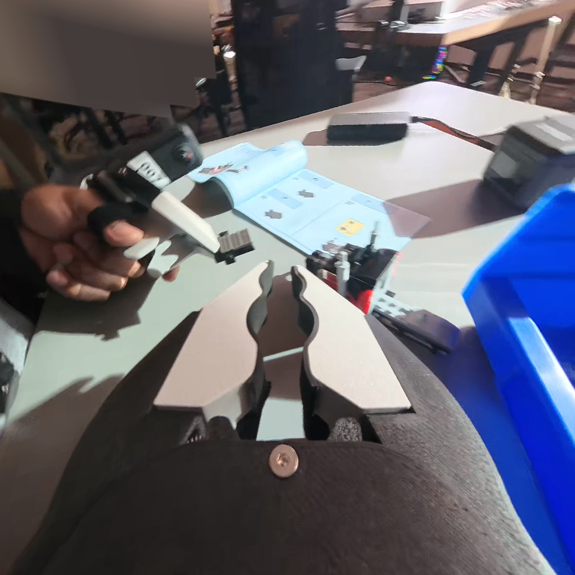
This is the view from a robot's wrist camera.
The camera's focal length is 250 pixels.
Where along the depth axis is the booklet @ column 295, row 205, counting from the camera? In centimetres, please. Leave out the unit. 31.7
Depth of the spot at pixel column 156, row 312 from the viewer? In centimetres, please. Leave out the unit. 23.3
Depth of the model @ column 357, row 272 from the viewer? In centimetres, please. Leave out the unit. 17.0
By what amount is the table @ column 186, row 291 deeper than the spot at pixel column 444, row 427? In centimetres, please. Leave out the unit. 18.4
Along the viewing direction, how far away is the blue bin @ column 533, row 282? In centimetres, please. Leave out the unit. 15.6
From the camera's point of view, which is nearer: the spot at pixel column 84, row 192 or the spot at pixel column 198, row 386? spot at pixel column 198, row 386
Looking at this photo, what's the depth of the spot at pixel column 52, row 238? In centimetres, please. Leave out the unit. 20.4
